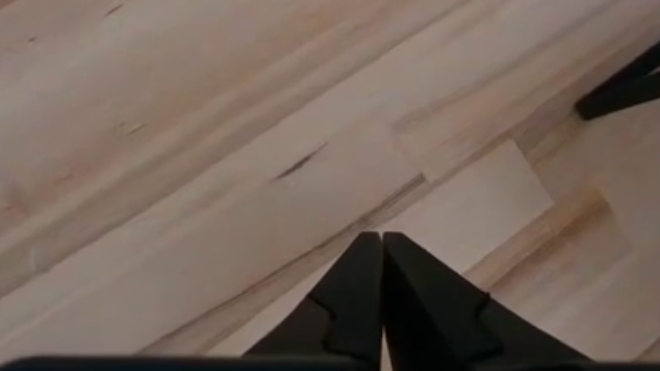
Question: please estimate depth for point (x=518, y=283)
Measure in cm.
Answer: 26.0 cm

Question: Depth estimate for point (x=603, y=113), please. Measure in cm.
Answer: 25.6 cm

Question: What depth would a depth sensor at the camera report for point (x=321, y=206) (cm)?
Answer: 24.6 cm

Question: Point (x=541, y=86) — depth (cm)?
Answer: 26.5 cm

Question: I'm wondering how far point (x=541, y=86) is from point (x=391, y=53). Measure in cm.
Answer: 8.2 cm

